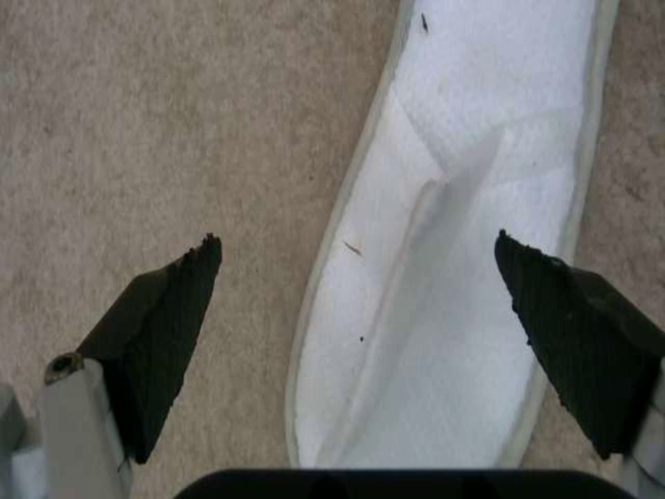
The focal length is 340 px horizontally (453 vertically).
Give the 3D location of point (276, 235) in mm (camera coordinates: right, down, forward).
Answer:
(-32, -6, 194)

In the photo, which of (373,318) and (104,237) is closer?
(373,318)

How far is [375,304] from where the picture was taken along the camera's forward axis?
15.6 cm

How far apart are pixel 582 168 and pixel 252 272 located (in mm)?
168

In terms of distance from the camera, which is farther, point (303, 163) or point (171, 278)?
point (303, 163)

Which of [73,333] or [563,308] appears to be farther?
[73,333]

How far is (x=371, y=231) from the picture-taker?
16.0 centimetres

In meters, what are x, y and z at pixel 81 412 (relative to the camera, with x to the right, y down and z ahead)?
(-0.047, 0.023, 0.062)

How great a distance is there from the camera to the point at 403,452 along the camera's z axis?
15.0 cm

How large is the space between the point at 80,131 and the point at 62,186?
0.036m

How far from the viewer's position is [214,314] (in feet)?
0.684

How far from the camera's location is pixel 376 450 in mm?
153

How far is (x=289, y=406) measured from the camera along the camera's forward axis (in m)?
0.189

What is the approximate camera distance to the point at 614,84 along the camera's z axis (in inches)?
5.50

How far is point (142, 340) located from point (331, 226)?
115mm

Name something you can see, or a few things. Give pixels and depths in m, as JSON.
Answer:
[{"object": "white slipper", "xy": [443, 278], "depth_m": 0.148}]

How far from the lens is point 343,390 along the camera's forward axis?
15.8 cm

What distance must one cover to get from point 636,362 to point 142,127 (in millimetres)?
265
